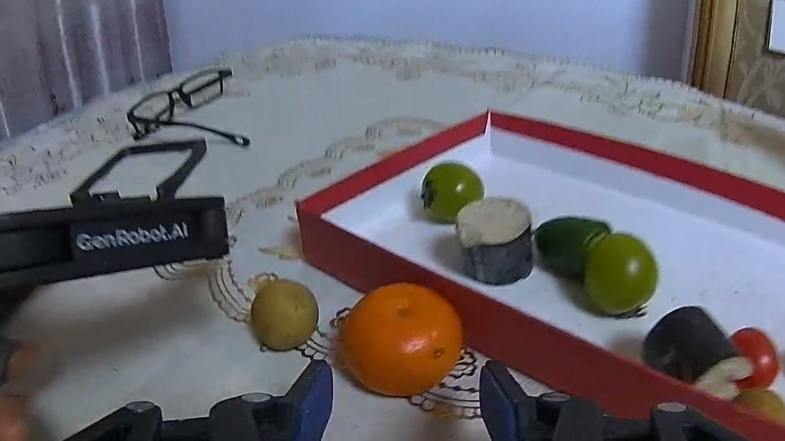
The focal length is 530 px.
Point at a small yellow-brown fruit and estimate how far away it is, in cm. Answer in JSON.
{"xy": [283, 314], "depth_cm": 21.0}
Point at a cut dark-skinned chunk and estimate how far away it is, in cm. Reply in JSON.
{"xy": [496, 241], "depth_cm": 23.1}
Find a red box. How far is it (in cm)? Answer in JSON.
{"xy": [567, 352], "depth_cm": 17.9}
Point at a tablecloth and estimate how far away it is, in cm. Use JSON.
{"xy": [341, 107], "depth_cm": 49.7}
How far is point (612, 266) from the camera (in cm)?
21.8
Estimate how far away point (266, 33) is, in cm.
112.5
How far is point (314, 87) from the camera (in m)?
0.56
